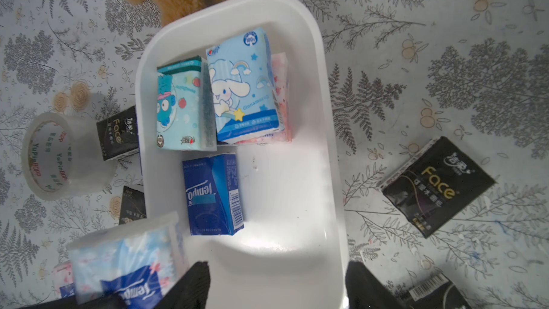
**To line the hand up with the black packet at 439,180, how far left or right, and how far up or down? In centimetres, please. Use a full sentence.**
The in-plane displacement between the gripper axis and the black packet at 439,180 amounts to 12.5 cm right and 0.3 cm up.

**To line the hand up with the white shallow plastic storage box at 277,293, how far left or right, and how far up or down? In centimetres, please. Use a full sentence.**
The in-plane displacement between the gripper axis and the white shallow plastic storage box amounts to 0.1 cm left and 10.8 cm down.

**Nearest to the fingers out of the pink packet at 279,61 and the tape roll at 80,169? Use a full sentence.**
Comparing distances from the fingertips to the pink packet at 279,61 and to the tape roll, the shorter one belongs to the pink packet.

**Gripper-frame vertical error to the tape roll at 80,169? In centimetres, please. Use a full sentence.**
The TCP, moving up or down in the gripper frame to center on the tape roll at 80,169, needs to go 3.0 cm down.

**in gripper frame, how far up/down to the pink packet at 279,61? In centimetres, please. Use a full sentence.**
The up/down move of the end effector in its own frame that lines it up with the pink packet at 279,61 is 7.9 cm up.

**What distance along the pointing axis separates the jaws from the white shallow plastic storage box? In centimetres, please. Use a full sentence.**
To be level with the white shallow plastic storage box, the gripper must still advance 5.7 cm.

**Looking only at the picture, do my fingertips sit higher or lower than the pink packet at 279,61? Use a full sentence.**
In the picture, the fingertips appear lower than the pink packet at 279,61.

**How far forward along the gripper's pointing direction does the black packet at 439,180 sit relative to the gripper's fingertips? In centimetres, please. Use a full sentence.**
Along the gripper's pointing direction, the black packet at 439,180 lies ahead of the fingertips by 7.1 cm.

